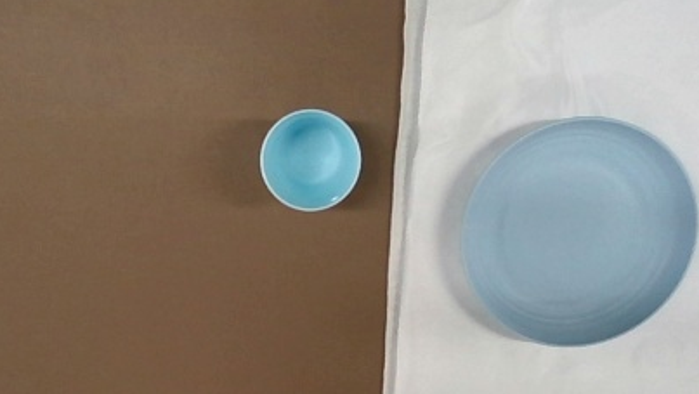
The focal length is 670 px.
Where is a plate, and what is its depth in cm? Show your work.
Location: (581, 217)
Opposite edges: (494, 316), (664, 146)
Apparent size = √((664 − 494)² + (316 − 146)²) = 240 px
Real size ≈ 19.8 cm
Distance from the camera = focal length × real size / apparent size = 670 × 19.8 / 240 = 55.3 cm
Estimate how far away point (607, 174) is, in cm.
56.9
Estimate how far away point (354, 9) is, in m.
0.56
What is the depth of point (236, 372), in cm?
62.8
